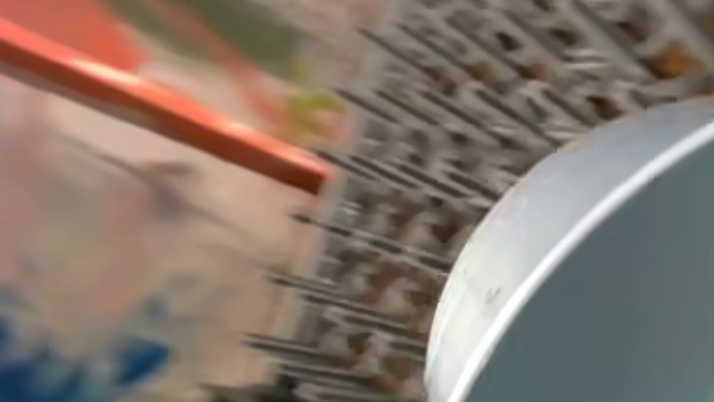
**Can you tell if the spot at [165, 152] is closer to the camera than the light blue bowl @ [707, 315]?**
no

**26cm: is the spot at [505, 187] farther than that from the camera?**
yes

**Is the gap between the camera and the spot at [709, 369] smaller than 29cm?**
yes

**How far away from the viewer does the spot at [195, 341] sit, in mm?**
608mm

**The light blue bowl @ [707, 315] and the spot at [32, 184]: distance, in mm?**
517mm

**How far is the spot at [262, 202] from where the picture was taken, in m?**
0.622m

